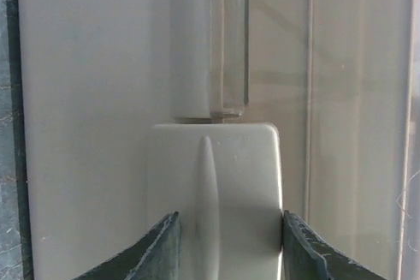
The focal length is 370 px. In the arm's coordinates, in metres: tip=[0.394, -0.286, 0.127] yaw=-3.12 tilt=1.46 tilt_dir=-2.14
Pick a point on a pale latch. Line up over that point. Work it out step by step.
Pale latch: at (235, 183)
Spot straight below the gripper: (231, 222)
Error right in the image ≈ -0.005 m
Error up in the image ≈ 0.015 m
Image right, in the arm's axes = (cos(yaw), sin(yaw)) = (cos(-3.12), sin(-3.12)) = (-1.000, -0.022)
Image up, in the arm's axes = (-sin(yaw), cos(yaw)) = (0.022, -1.000)
Move = error right × image right + error up × image up = -0.005 × (-1.000, -0.022) + 0.015 × (0.022, -1.000) = (0.005, -0.015) m
New position = tip + move = (0.394, -0.286) + (0.005, -0.015) = (0.399, -0.301) m
Distance to move = √(0.005² + (-0.015)²) = 0.016 m
Already lined up (within 0.02 m)? 0.016 < 0.02, so yes
